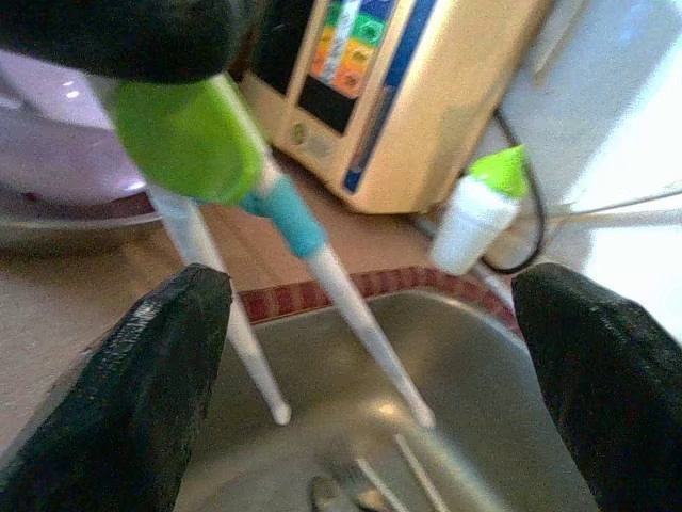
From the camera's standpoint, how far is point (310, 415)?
1.149 ft

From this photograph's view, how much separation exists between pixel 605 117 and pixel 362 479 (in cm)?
37.1

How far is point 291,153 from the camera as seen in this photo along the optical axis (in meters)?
0.406

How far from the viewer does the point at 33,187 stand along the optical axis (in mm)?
203

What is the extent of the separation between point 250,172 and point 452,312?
300mm

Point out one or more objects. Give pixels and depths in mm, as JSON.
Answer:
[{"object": "green holder", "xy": [187, 139], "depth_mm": 86}]

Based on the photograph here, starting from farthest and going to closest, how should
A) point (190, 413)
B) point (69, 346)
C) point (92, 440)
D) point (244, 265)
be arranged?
point (244, 265), point (69, 346), point (190, 413), point (92, 440)

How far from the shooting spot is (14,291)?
18.6cm

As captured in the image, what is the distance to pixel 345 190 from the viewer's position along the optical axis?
365mm

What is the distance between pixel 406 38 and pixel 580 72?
0.182m

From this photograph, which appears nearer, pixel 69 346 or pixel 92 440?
pixel 92 440

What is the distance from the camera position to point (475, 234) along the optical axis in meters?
0.352

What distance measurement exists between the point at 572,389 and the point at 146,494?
7.4cm

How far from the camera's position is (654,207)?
35.0cm

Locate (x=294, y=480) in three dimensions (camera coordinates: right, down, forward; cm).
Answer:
(-3.4, 17.6, 32.5)

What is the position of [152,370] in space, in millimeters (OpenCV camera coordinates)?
(-27, 18, 62)

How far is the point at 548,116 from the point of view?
402 mm
